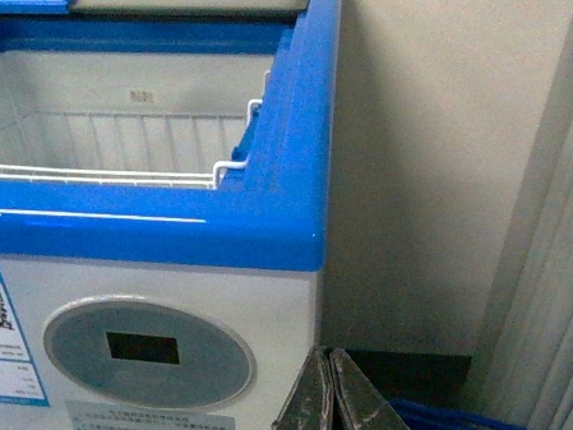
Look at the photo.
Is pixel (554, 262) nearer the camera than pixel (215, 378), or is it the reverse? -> pixel (215, 378)
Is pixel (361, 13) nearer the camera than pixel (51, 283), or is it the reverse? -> pixel (51, 283)
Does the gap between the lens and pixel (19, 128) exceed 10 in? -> yes
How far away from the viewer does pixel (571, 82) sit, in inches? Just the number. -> 26.8
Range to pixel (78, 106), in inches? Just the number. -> 29.3
